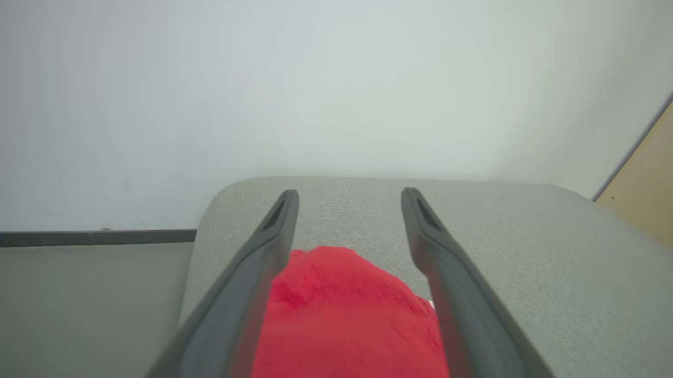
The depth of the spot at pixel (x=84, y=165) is 57 cm.
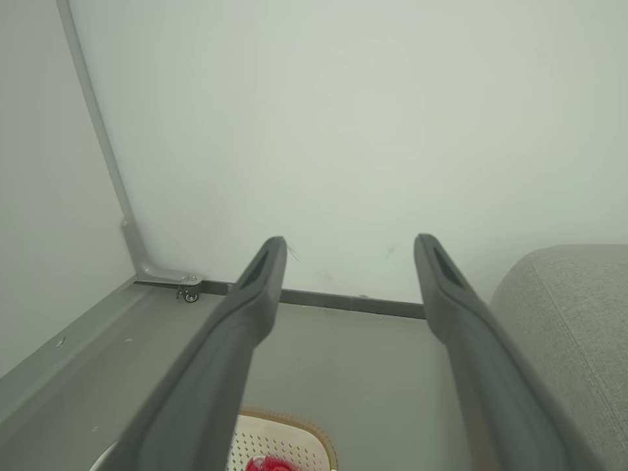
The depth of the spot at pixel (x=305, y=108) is 72 cm.
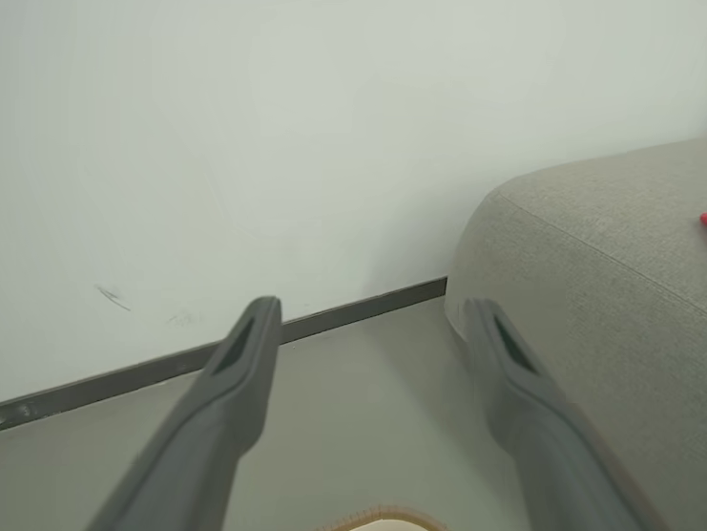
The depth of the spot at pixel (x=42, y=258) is 63 cm.
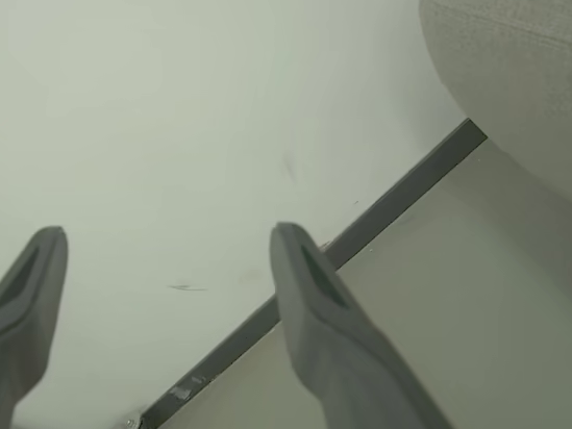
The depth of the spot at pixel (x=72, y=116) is 69 cm.
